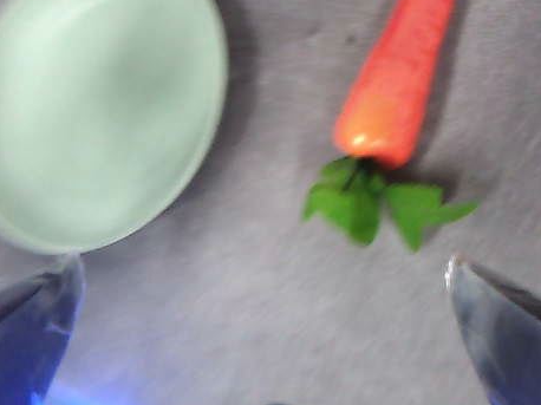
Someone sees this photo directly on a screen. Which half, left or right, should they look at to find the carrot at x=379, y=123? Right.
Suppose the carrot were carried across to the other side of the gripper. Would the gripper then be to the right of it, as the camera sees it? Yes.
